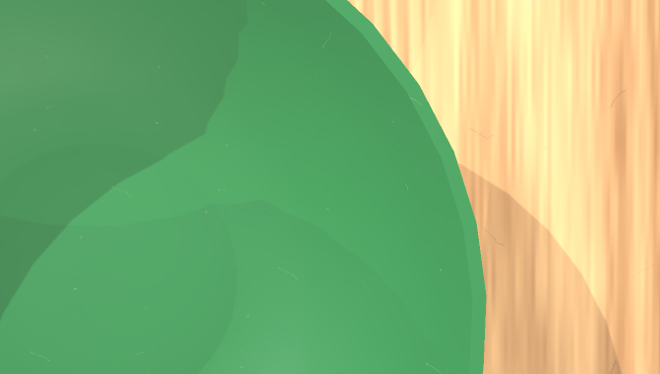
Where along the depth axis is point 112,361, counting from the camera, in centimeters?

19.5 centimeters.

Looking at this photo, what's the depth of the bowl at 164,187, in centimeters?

19.4 centimeters.

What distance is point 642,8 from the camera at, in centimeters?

21.1 centimeters.

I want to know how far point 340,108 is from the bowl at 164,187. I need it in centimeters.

5.7 centimeters.

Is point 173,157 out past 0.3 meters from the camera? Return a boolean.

False

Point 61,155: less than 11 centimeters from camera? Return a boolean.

False

